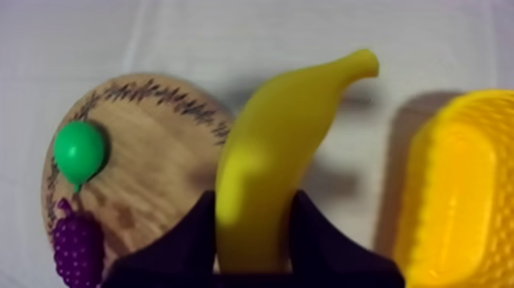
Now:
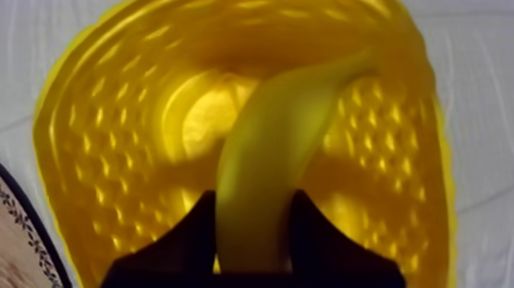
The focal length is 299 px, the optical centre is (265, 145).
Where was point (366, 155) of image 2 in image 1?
[513, 206]
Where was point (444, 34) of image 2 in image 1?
out of view
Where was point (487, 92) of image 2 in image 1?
out of view
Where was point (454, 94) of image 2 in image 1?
out of view
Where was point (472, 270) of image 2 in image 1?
out of view
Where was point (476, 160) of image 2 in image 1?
out of view
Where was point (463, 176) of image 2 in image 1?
out of view
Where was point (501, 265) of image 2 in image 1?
out of view
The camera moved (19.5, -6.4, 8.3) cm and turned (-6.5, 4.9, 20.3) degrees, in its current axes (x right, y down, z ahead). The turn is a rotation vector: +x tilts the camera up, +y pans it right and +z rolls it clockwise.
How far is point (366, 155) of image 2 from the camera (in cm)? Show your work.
In image 1: (513, 206)
Lens distortion: too large to triangulate
Depth ≈ 18.6 cm
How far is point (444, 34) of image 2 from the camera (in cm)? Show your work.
In image 1: out of view, so can't triangulate
Depth ≈ 21.2 cm
